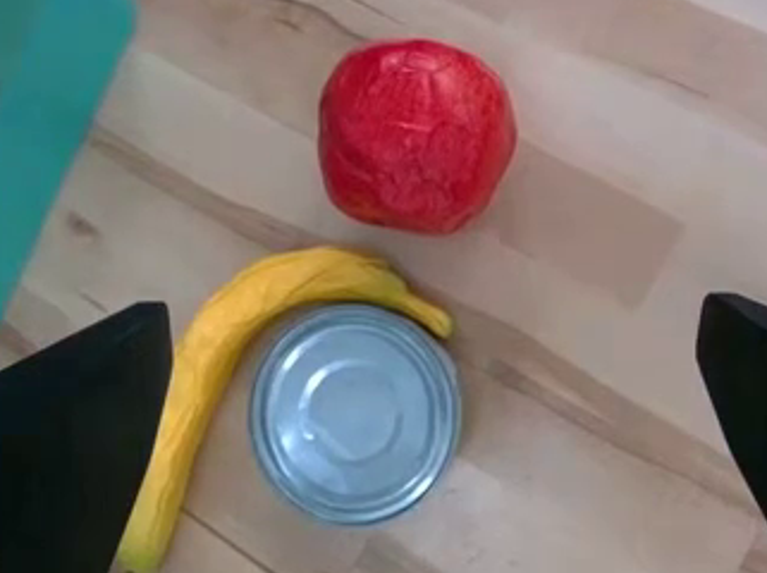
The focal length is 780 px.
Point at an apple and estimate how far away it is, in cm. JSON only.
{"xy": [416, 137], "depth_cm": 27.6}
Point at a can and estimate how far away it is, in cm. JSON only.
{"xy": [354, 414], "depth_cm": 31.1}
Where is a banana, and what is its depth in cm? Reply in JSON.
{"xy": [218, 383], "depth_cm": 33.0}
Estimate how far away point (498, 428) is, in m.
0.33
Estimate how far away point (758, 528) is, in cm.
29.7
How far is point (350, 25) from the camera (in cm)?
37.1
